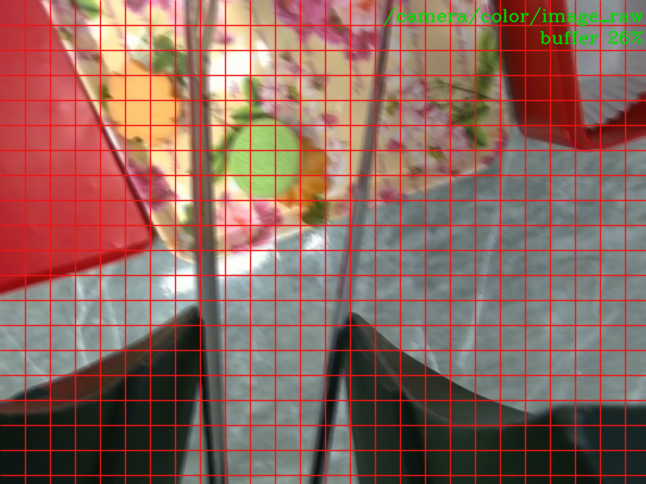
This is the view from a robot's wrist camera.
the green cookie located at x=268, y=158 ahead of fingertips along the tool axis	12.0 centimetres
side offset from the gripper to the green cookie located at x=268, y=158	0.8 centimetres left
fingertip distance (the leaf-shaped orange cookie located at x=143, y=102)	16.2 centimetres
